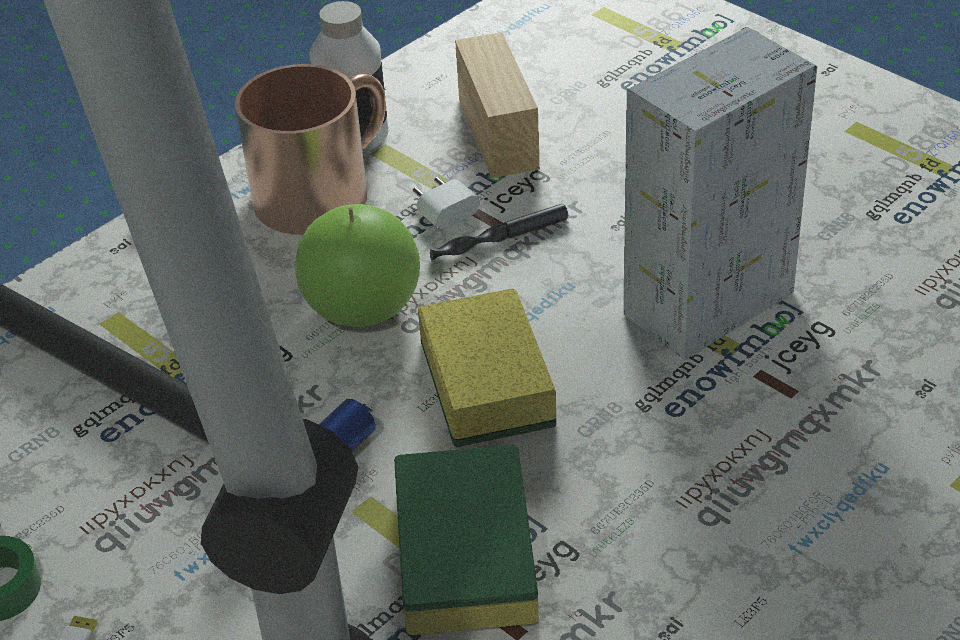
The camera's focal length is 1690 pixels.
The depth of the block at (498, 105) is 1.216 meters.
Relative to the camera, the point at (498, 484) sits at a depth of 0.982 meters.
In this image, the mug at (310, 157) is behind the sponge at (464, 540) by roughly 0.208 meters.
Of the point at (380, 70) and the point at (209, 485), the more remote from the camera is the point at (380, 70).
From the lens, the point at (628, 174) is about 1.043 meters away.
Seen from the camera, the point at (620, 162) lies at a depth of 1.250 meters.
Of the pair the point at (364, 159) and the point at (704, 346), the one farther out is the point at (364, 159).
